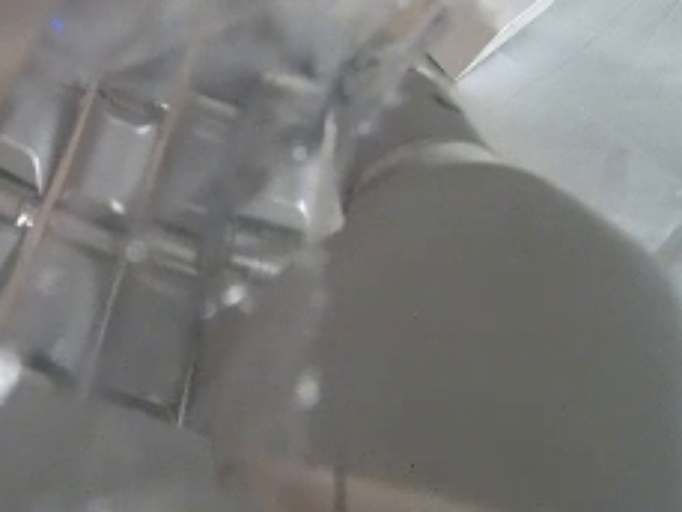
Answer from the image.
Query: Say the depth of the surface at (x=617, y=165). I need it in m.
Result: 0.643
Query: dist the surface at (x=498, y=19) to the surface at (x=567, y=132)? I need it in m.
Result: 0.113
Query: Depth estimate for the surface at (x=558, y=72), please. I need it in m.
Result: 0.686
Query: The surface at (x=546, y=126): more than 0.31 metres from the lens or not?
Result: yep
